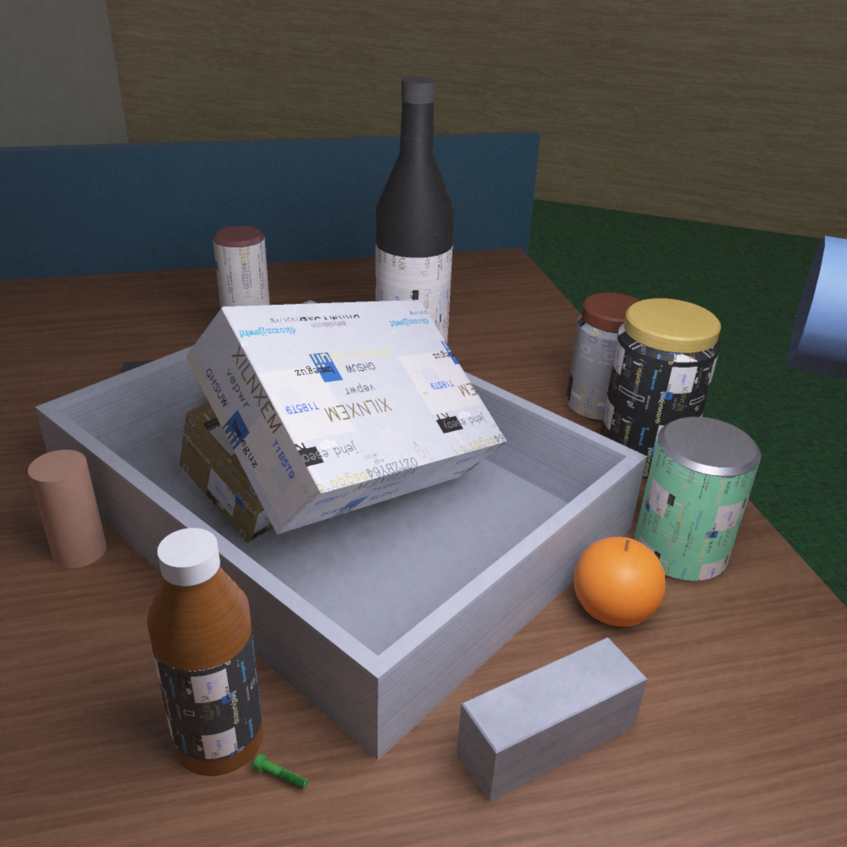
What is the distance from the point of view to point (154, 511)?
1.935 feet

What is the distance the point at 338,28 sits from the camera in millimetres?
3343

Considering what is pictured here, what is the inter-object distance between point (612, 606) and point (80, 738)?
35.4cm

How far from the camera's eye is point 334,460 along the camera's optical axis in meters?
0.534

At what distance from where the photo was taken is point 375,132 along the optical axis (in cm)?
351.8

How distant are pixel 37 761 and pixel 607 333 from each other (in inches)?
22.42

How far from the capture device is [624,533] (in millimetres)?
683

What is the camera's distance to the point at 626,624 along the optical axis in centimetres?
57.9

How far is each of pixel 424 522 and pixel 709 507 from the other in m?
0.225

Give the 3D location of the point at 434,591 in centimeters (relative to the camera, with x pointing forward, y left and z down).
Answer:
(61.8, -0.9, 12.6)

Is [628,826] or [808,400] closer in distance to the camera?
[628,826]

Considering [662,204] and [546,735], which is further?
[662,204]

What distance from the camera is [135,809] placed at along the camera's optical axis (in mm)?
470

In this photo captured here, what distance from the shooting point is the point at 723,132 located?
3076 millimetres

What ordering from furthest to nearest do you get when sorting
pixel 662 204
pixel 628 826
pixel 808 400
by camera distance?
pixel 662 204
pixel 808 400
pixel 628 826

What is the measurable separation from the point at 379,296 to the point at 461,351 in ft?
0.506

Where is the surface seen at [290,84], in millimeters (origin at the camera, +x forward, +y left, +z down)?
(3532, 573, -1458)
